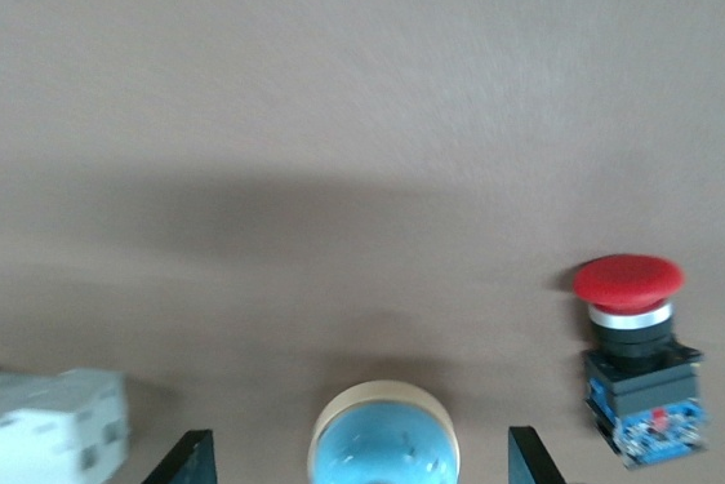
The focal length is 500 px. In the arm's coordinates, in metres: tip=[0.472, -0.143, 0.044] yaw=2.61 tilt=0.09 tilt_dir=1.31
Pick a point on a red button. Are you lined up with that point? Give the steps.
Red button: pixel (621, 284)
Where the gripper would land: (364, 372)
Error right in the picture ~ 0.095 m
Error up in the picture ~ 0.044 m
Picture right, in the arm's axes = (cos(yaw), sin(yaw)) = (cos(2.61), sin(2.61)) = (-0.862, 0.507)
Picture up, in the arm's axes = (-sin(yaw), cos(yaw)) = (-0.507, -0.862)
Move = error right * picture right + error up * picture up = 0.095 * (-0.862, 0.507) + 0.044 * (-0.507, -0.862) = (-0.104, 0.010) m
New position = tip + move = (0.472, -0.143) + (-0.104, 0.010) = (0.368, -0.133) m
Length of the move = sqrt((-0.104)**2 + 0.010**2) = 0.104 m
Lined up (within 0.02 m)? 0.104 >= 0.02, so no
